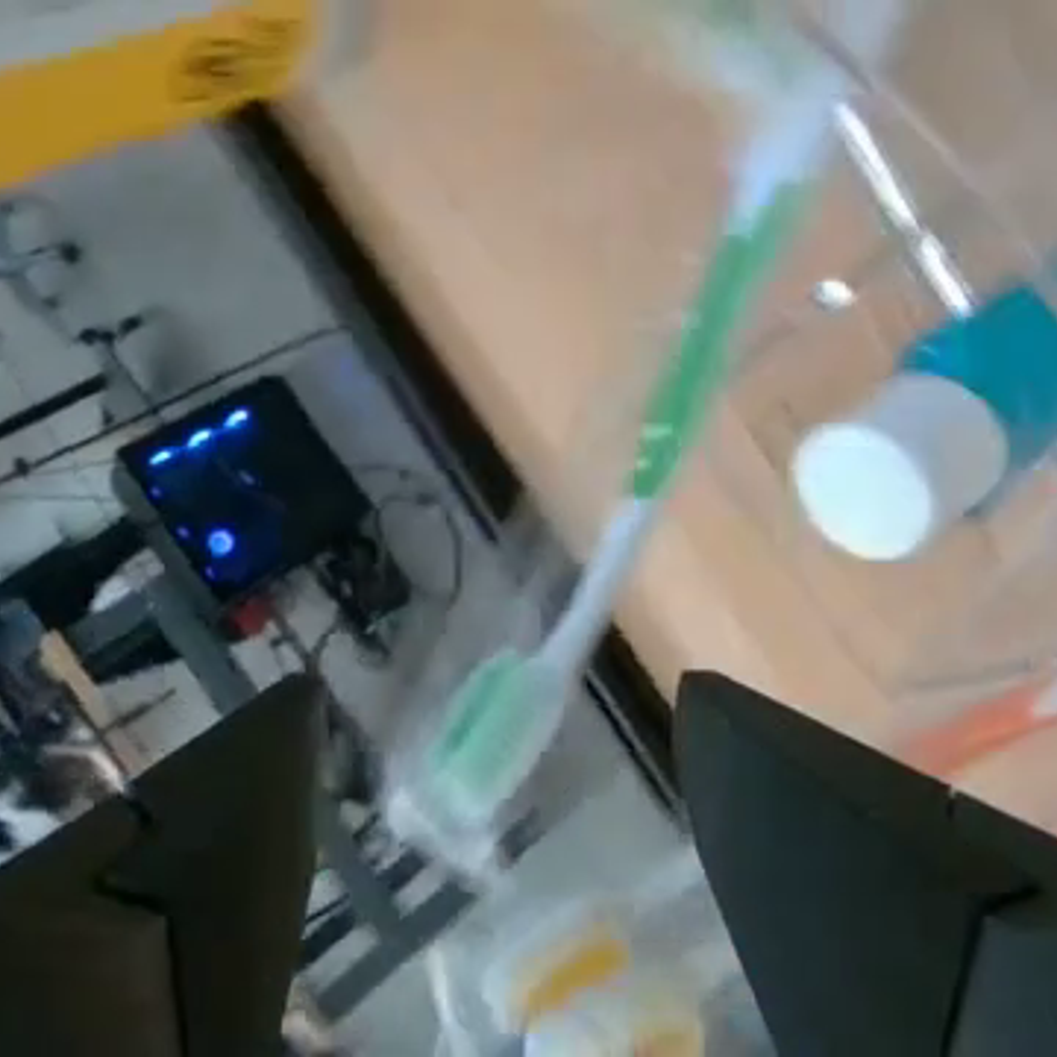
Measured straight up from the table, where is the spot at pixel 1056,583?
Its height is 0.000 m.
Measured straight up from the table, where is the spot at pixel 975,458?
Its height is 0.086 m.
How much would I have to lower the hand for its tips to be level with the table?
The tips are 0.160 m up.
